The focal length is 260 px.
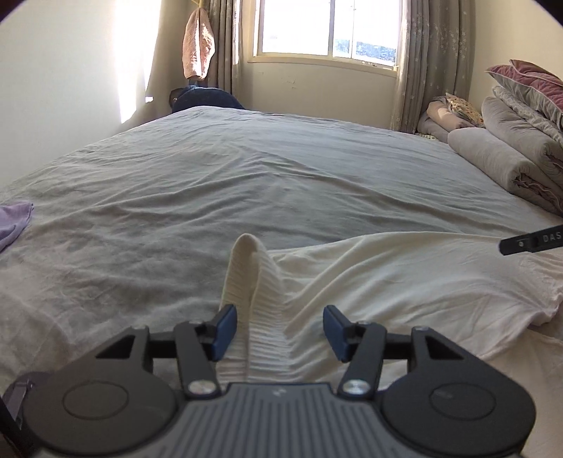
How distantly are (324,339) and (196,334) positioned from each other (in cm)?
7.7

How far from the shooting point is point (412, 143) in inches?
35.92

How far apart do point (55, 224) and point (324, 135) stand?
774 millimetres

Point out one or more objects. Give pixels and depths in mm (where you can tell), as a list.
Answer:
- window (327, 28)
- purple cloth (13, 220)
- cream garment (404, 278): 221 mm
- grey bed sheet (246, 169): 434 mm

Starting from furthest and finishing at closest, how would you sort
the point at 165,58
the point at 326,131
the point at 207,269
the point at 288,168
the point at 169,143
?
1. the point at 165,58
2. the point at 326,131
3. the point at 169,143
4. the point at 288,168
5. the point at 207,269

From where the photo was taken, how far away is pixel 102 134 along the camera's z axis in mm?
1279

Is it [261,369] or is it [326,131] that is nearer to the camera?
[261,369]

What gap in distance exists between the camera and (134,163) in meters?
0.470

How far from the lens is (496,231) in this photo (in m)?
0.328

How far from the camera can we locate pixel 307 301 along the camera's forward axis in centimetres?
16.9

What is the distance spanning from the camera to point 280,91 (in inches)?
81.74

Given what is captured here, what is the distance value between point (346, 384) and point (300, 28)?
106.22 inches

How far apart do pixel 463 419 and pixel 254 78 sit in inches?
101.10

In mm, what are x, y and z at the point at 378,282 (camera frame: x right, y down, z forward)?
(85, 29, 214)

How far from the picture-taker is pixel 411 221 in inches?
12.42

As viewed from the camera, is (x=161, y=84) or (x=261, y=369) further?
(x=161, y=84)

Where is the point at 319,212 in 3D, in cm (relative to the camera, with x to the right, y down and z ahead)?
(4.8, -4.4, 31.6)

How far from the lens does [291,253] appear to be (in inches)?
8.22
